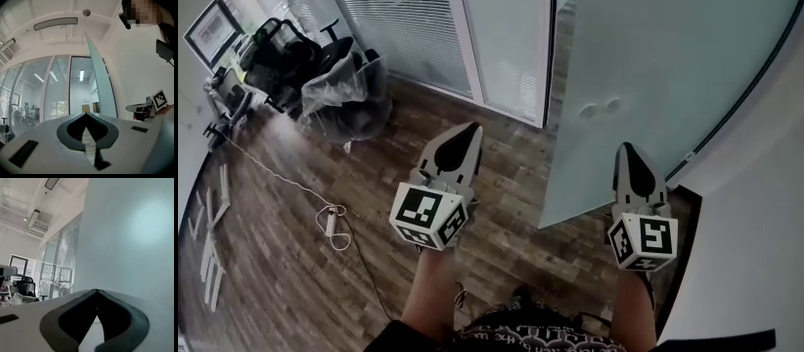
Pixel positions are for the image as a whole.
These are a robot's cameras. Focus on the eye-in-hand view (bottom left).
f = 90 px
(1) How far is the point at <20, 238> from where the picture was taken (meters)? Just the number.
Solution: 3.68
(2) From where the camera sits, does the point at <28, 183> lie nearer than the point at <19, 217>? True or false?
Solution: true
(3) The point at <73, 215> to the point at <28, 183>, how far (meters)? Just the number.
Solution: 2.07
(4) Check whether the point at <39, 257> lies at a greater depth than the point at <47, 246>. True or false?
Solution: true
